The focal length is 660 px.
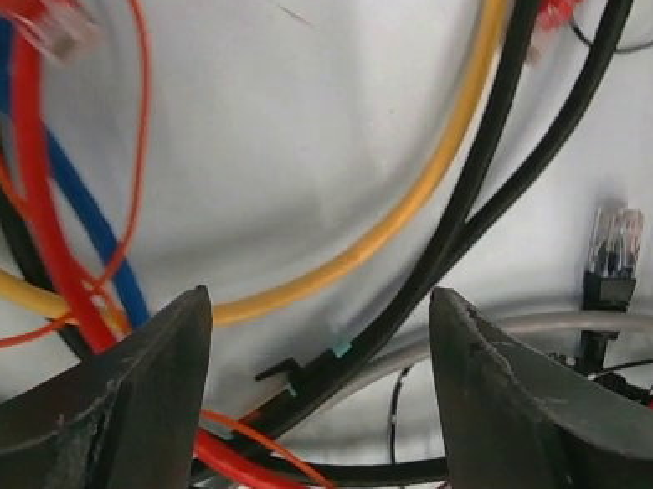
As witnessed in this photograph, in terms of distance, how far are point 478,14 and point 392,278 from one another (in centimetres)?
7.9

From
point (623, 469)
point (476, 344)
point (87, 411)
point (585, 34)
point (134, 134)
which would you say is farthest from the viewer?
point (585, 34)

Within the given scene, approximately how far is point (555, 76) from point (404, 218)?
0.206 feet

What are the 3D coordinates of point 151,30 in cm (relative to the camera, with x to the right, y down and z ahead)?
(-4.3, -5.3, 16.0)

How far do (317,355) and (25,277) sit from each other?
8.3 cm

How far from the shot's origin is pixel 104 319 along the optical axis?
6.23 inches

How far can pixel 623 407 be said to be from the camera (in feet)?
0.271

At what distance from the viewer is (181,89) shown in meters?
0.166

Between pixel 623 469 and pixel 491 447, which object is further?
pixel 491 447

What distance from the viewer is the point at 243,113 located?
17.1 cm

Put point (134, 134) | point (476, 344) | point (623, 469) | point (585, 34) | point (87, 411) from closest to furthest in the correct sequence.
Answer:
point (623, 469), point (87, 411), point (476, 344), point (134, 134), point (585, 34)

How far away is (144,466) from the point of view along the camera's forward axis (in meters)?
0.097

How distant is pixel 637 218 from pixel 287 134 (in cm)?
11.7

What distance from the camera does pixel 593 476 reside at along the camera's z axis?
61 millimetres

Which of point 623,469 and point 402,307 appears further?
point 402,307

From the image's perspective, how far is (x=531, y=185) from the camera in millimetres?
189

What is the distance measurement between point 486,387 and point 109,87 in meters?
0.116

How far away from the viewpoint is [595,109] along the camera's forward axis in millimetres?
198

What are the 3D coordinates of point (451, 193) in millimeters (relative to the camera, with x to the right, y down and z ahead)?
(34, -14, 177)

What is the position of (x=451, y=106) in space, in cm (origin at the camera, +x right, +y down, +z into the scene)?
(3.6, -3.9, 18.5)

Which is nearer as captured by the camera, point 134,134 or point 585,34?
point 134,134

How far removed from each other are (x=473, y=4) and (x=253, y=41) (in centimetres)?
6.2

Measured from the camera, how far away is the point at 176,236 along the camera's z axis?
0.577 ft
